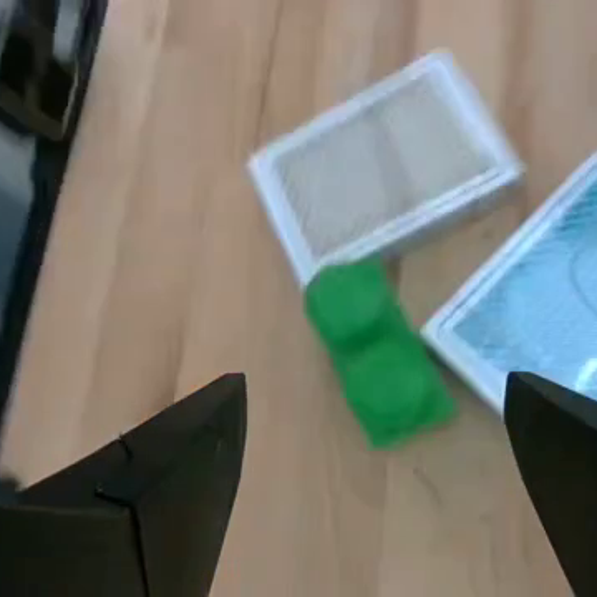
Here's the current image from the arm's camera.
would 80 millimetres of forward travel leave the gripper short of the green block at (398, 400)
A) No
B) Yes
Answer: A) No
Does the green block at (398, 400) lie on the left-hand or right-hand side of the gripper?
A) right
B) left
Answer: A) right
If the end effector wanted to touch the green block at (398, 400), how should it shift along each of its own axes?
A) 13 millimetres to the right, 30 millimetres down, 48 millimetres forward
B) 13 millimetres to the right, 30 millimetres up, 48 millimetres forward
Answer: A) 13 millimetres to the right, 30 millimetres down, 48 millimetres forward
